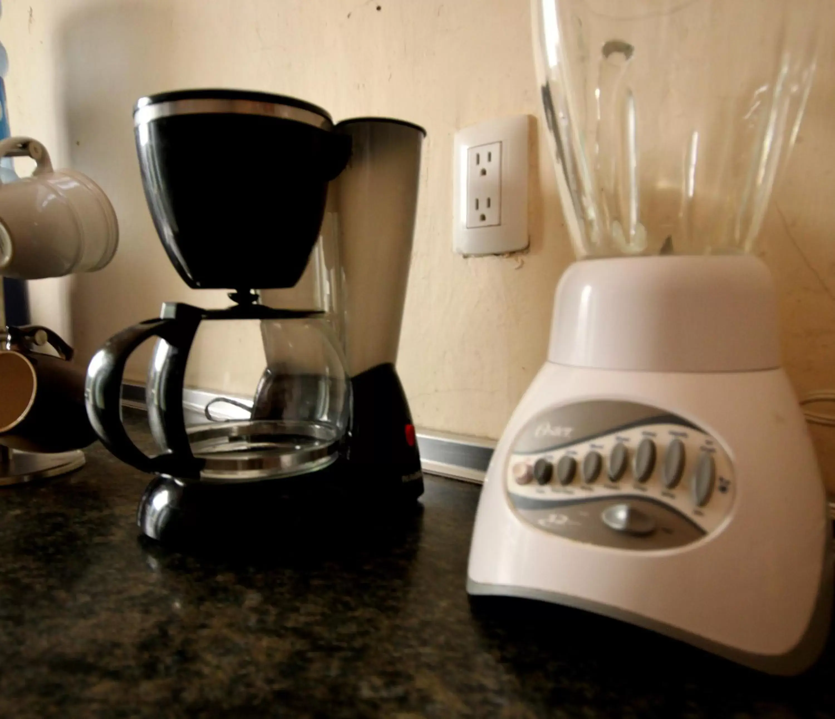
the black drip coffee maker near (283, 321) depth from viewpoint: 69.2 centimeters
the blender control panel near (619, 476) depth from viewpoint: 49.2 centimeters
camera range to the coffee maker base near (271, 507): 61.4 centimeters
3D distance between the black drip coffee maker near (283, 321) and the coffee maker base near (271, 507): 14.9 centimeters
